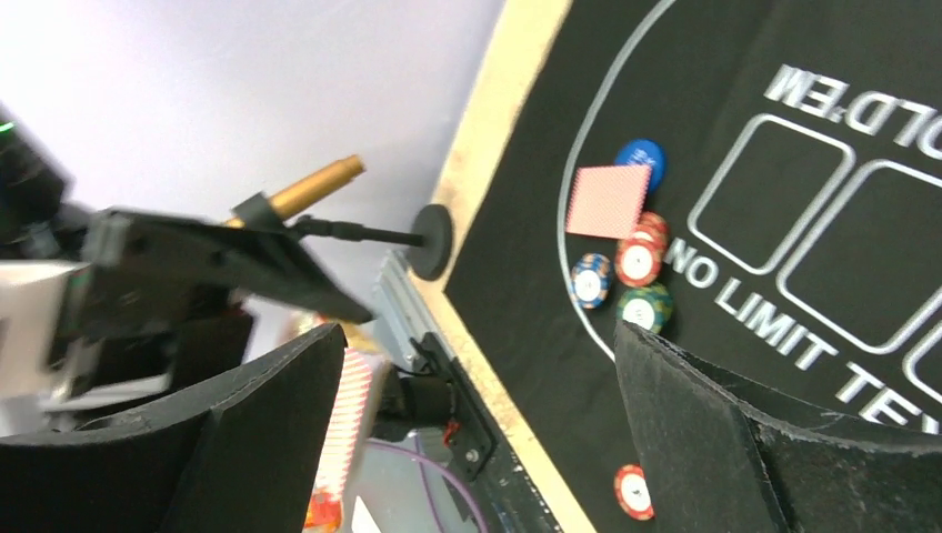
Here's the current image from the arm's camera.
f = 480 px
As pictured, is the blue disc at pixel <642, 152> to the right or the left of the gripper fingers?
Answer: right
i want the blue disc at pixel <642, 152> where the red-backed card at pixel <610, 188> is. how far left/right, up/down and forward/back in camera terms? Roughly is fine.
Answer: left 2 centimeters, down 3 centimeters, forward 2 centimeters
